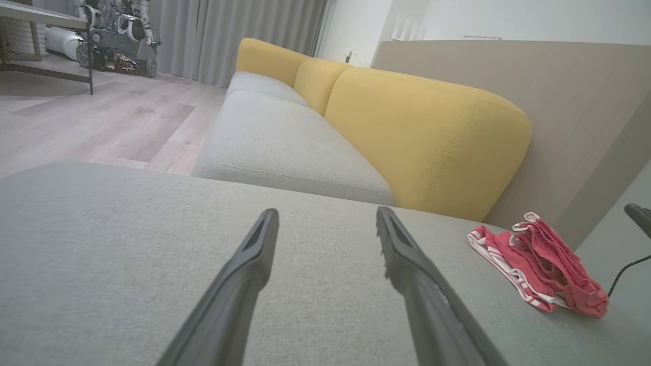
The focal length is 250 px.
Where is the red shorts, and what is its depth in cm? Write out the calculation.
Location: (543, 264)
Edges: (518, 292), (566, 245)
Size in the image = √((566 − 518)² + (292 − 245)²) = 67 px
Real size ≈ 9.7 cm
Distance = focal length × real size / size in the image = 250 × 9.7 / 67 = 36.2 cm
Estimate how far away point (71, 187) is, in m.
0.31
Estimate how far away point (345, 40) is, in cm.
233.1
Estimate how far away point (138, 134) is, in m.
1.33
